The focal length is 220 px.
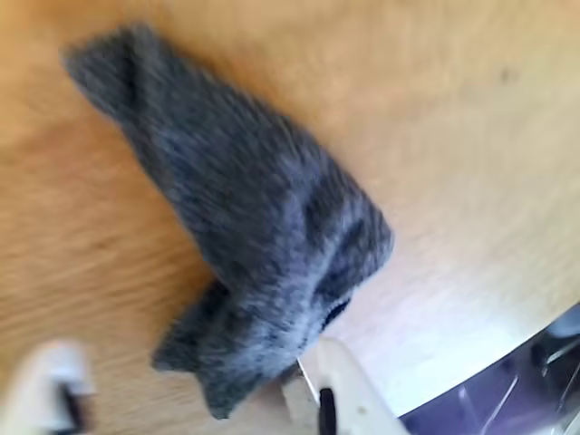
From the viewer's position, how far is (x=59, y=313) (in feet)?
0.359

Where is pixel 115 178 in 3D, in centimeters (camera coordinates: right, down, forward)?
(-6.6, -1.5, 8.7)

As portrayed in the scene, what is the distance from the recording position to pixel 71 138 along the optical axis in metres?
0.080

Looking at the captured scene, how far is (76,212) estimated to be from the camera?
3.58 inches

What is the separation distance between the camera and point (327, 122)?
97 mm

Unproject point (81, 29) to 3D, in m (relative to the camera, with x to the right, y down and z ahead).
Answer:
(-0.065, -0.060, 0.069)

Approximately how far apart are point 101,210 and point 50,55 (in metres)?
0.054

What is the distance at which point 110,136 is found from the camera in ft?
0.268

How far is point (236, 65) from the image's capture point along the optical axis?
0.275 feet

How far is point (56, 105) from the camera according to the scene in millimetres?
76

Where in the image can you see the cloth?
[244,198]

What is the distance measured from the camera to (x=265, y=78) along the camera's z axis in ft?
0.286
